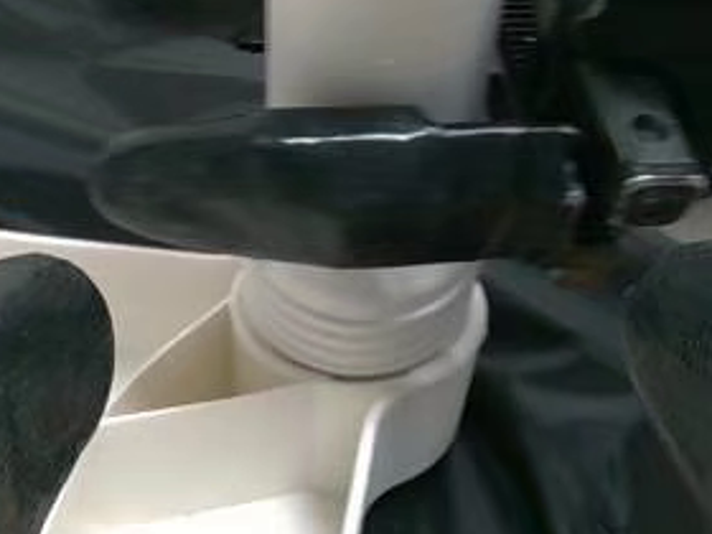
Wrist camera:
- Length of the straight line joining pixel [336, 166] and the round corner socket located at [349, 367], in inches? Just the number.
= 2.7
- Estimate how far from the lens pixel [100, 90] is. Give it in inches. Just the number.
= 14.1
- Which has the larger depth value, pixel [336, 166] or the round corner socket located at [349, 367]?
= round corner socket located at [349, 367]
- how far away is pixel [369, 260] from the camera in this shot
Give it in inches. Just the number.
= 6.1
- Estimate, in the real 3D scene, the distance from pixel [288, 273] to pixel [31, 64]. Give it in inches. Just the number.
= 8.5
- Where along the depth axis is pixel [288, 273], counting from the camera, in inches? Just the number.
= 7.7
- depth from camera for pixel [280, 314]
Give it in inches. Just the number.
= 7.9
